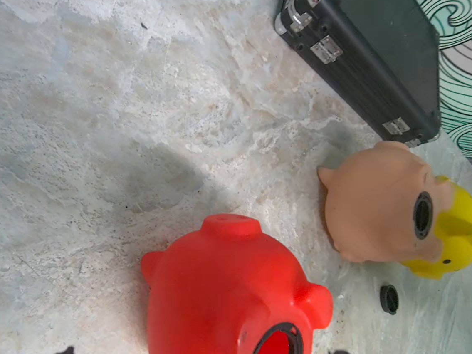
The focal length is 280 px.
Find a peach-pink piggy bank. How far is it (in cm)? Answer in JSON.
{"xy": [386, 194], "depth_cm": 26.9}
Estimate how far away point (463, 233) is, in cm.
31.4
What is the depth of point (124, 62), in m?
0.237
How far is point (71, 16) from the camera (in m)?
0.221
